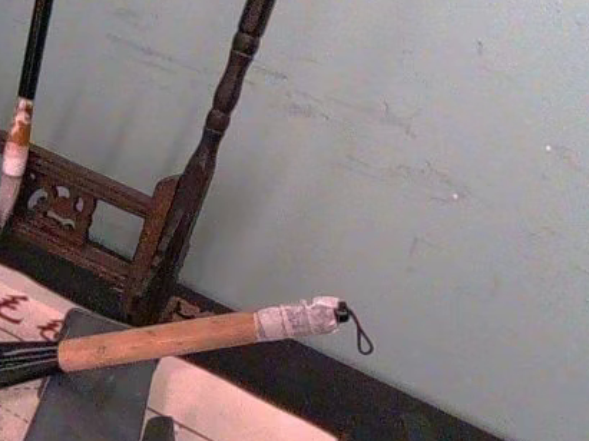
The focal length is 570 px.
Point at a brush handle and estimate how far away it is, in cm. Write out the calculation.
Position in the image: (314, 318)
Opposite edges: (57, 355), (339, 312)
Size in pixels = sqrt((339 - 57)^2 + (355 - 312)^2) = 285 px
True size ≈ 11.3 cm
Distance from the camera = focal length * true size / size in pixels = 570 * 11.3 / 285 = 22.6 cm
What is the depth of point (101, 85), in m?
0.427
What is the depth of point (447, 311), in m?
0.413
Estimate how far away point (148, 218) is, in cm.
31.4
